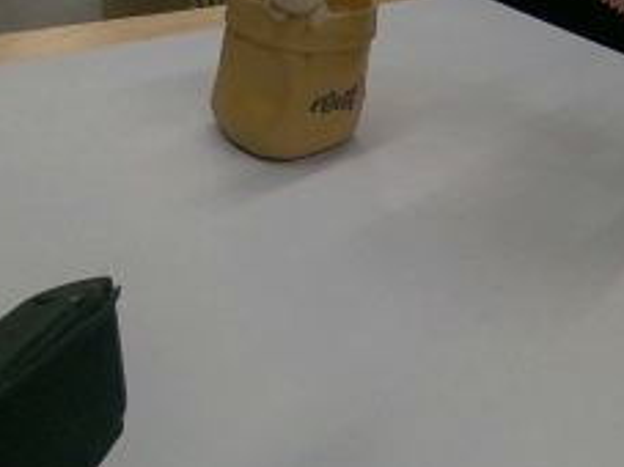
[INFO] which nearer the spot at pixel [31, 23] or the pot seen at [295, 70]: The pot seen at [295, 70]
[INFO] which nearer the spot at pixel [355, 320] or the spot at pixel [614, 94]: The spot at pixel [355, 320]
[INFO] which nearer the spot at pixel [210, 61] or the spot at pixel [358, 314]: The spot at pixel [358, 314]
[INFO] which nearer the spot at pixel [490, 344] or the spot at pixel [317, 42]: The spot at pixel [490, 344]
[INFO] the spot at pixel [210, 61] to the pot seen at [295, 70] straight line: 5.8 in
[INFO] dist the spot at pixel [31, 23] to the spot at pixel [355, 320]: 82.6 in
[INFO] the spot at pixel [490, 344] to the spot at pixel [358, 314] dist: 2.1 in
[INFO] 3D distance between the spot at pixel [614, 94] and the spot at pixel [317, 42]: 12.5 in
